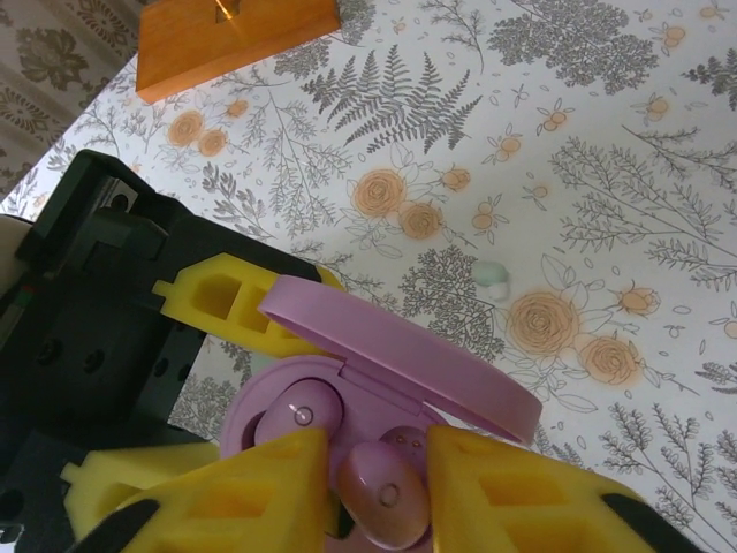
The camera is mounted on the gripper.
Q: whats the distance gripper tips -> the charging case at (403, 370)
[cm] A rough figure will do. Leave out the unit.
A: 3
